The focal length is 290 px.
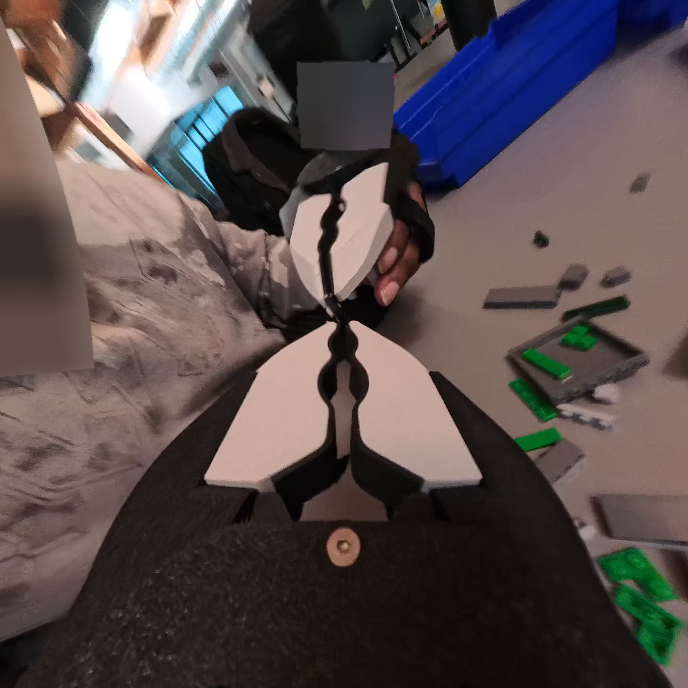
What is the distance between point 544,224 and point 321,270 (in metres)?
0.244

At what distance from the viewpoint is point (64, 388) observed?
19.6 cm

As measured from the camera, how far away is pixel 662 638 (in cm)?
10.2

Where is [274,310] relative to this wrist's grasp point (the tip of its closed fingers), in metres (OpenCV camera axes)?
(-0.106, -0.043, 0.296)

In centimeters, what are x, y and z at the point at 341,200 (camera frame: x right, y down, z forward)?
(-0.1, -8.4, 16.9)

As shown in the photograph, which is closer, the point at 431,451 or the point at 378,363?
the point at 431,451

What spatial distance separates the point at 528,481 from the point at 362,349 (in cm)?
6.1

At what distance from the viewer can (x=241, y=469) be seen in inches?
2.60

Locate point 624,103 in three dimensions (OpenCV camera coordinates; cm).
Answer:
(30.2, -26.0, 31.2)

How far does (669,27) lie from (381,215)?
51.2 centimetres

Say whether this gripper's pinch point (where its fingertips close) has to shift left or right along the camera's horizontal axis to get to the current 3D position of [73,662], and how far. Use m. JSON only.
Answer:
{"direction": "left", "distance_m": 0.038}

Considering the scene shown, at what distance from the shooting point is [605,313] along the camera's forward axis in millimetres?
185

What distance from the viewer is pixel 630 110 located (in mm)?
298

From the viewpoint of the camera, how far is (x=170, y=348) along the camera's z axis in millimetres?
248

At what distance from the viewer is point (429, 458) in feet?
0.225

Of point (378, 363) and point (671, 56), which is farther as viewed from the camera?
point (671, 56)

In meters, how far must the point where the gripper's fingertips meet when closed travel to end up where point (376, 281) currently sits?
0.047

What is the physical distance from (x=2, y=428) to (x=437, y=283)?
0.349 m

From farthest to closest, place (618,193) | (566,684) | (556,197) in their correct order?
(556,197)
(618,193)
(566,684)

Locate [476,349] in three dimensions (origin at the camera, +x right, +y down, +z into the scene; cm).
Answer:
(10.3, 0.5, 22.6)

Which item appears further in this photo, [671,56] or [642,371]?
[671,56]

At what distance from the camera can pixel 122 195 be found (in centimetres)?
29.6

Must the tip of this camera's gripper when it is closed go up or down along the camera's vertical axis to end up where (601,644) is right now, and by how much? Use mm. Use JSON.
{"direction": "down", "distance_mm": 53}

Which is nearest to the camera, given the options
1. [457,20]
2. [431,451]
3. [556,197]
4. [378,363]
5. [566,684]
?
[566,684]

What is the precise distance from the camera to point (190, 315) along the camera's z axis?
0.278m

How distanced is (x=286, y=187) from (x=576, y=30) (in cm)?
75.8

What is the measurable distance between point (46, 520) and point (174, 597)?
0.215 m
